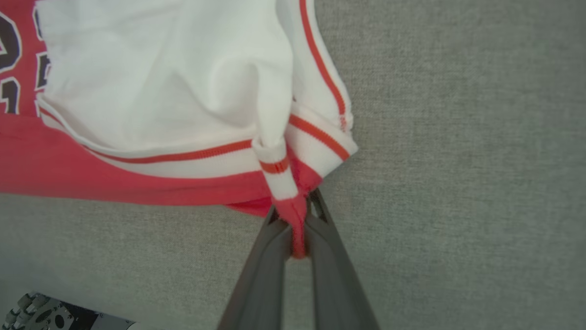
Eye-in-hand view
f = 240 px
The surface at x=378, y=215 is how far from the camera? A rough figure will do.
115 mm
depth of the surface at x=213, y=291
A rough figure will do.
139 mm
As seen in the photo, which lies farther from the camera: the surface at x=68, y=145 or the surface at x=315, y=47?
the surface at x=68, y=145
